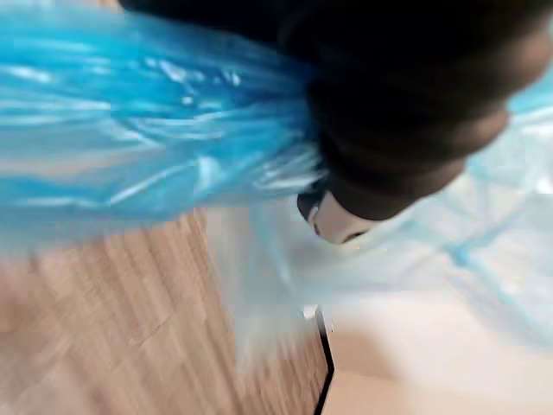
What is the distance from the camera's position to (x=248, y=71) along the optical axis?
0.075m

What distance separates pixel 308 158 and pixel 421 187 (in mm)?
41

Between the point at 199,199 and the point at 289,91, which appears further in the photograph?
the point at 199,199

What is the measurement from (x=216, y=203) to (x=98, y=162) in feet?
0.157

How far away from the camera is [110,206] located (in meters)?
0.112

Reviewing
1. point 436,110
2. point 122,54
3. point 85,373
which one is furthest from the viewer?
point 85,373

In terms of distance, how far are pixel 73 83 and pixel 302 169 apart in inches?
3.00

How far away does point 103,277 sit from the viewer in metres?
0.640

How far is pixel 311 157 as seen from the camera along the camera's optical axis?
0.311ft

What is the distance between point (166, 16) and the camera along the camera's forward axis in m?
0.063

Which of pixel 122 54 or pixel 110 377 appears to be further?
pixel 110 377

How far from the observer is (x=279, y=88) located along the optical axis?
0.261 ft

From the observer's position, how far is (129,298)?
2.296ft

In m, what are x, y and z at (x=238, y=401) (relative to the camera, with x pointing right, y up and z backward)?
(-0.193, -0.753, -1.042)

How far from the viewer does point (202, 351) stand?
914 mm

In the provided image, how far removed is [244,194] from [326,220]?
0.034 metres

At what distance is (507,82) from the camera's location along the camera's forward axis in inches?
1.61

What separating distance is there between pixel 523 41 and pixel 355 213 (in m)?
0.060

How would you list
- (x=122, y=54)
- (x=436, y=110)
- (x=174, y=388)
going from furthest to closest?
1. (x=174, y=388)
2. (x=122, y=54)
3. (x=436, y=110)

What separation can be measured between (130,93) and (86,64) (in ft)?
0.040

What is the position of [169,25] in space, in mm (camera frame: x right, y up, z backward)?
(-29, 47, -65)

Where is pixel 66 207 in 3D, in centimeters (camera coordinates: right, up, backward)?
(-8.9, 0.2, -10.5)

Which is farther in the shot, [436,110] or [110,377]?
[110,377]
